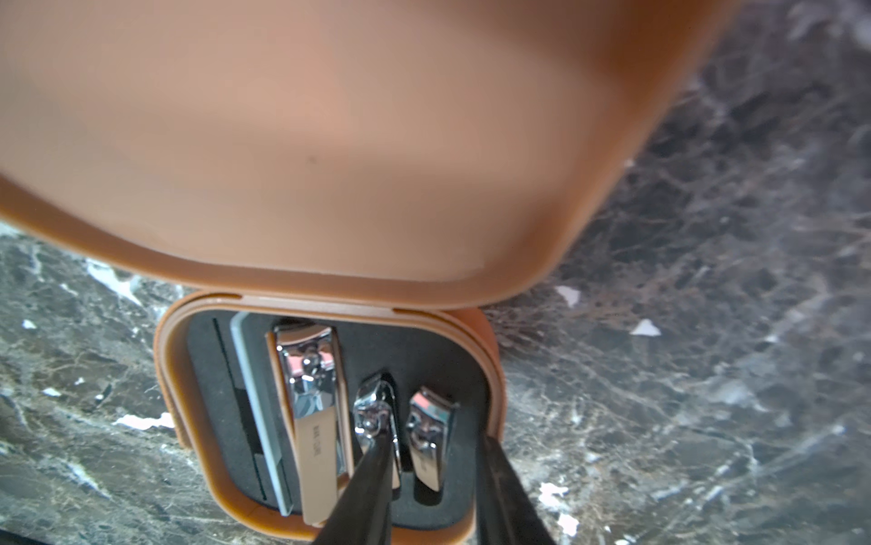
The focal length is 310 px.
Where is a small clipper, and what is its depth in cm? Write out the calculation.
Location: (431, 415)
Edge pixels: (407, 435), (448, 442)
Apparent size = √((448 - 407)² + (442 - 435)²) = 42 px
Actual size ≈ 1.3 cm
Distance from the camera = focal length · actual size / apparent size = 310 · 1.3 / 42 = 9.6 cm
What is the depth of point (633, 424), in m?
0.115
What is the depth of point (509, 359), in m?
0.108
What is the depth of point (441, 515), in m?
0.121
